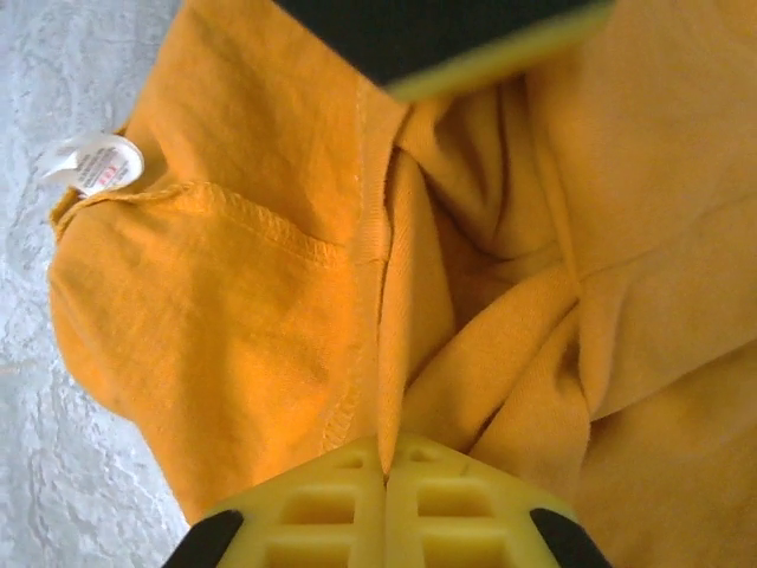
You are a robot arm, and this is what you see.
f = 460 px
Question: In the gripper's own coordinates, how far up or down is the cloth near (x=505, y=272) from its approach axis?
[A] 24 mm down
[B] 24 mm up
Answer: B

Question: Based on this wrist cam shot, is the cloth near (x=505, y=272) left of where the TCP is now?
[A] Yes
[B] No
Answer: B

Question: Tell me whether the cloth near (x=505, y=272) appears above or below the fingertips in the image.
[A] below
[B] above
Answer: B

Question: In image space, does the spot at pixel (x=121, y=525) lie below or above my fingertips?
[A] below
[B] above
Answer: A

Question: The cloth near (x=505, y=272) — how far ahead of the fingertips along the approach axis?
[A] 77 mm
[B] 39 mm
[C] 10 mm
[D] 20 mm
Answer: B

